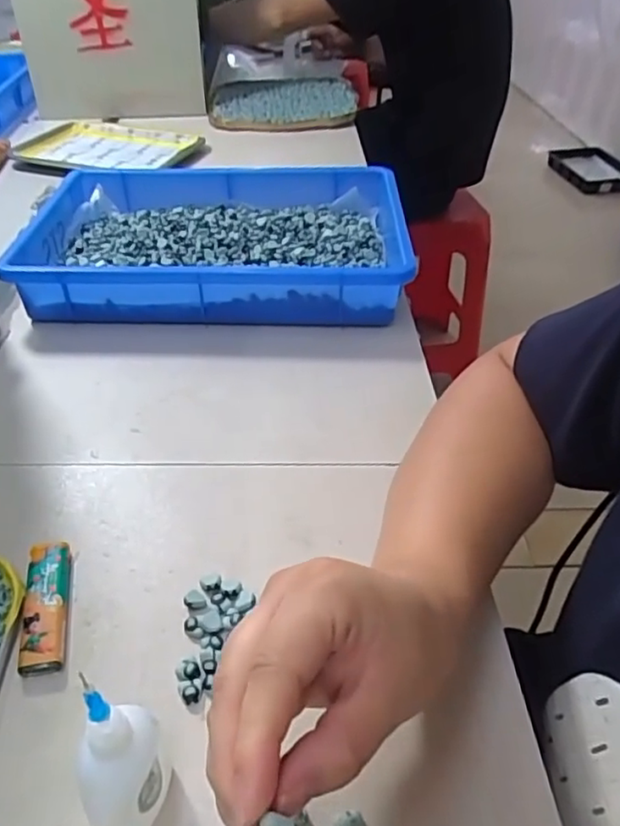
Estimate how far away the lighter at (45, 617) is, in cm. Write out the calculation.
Opposite edges: (50, 543), (39, 673)
Actual size ≈ 7.4 cm
Size in the image = √((50 - 39)² + (673 - 543)²) = 130 px
Focal length ≈ 610 px
Depth = focal length × actual size / size in the image = 610 × 7.4 / 130 = 34.7 cm
